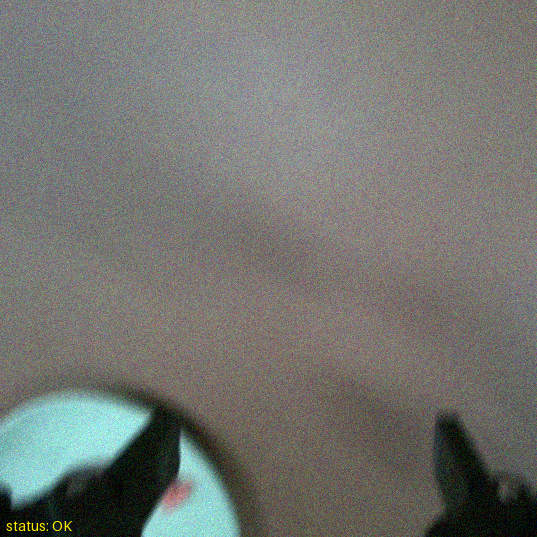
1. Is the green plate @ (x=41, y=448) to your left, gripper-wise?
Yep.
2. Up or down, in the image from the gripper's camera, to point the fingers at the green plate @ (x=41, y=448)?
down
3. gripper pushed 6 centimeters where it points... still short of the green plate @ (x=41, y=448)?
Yep.
